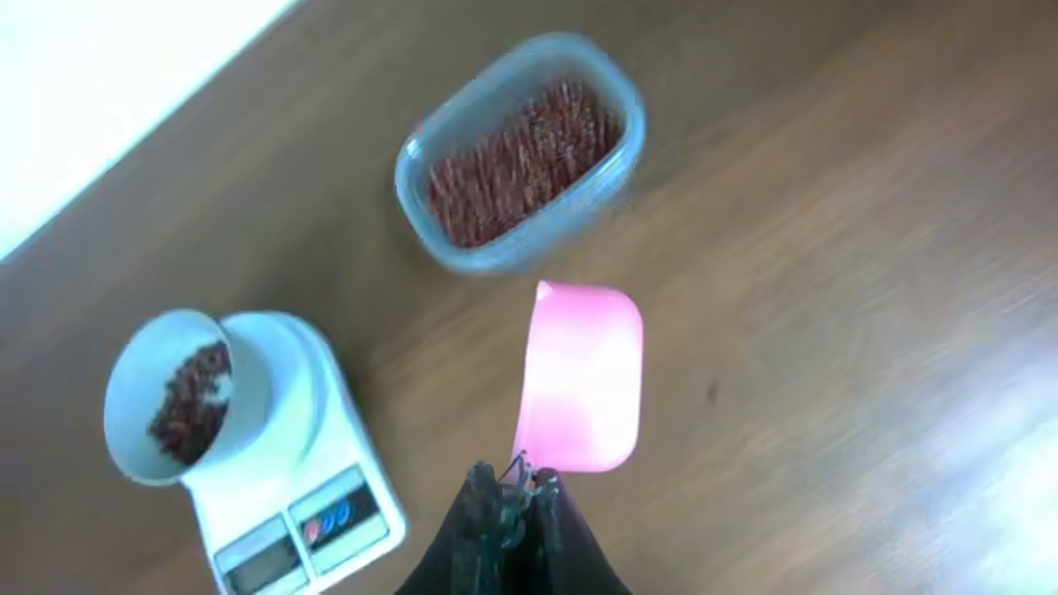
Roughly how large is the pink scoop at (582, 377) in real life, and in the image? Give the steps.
Physical size ≈ 3.9 cm
Opposite edges: (572, 470), (593, 286)
Apparent size = √((593 − 572)² + (470 − 286)²) = 185 px
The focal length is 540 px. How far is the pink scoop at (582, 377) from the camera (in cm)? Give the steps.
Distance = focal length × physical size / apparent size = 540 × 3.9 / 185 = 11.4 cm
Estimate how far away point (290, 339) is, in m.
0.41
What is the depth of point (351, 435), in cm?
38.9
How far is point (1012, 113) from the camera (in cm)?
32.6
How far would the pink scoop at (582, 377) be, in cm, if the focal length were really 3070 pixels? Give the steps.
Distance = focal length × physical size / apparent size = 3070 × 3.9 / 185 = 64.7 cm
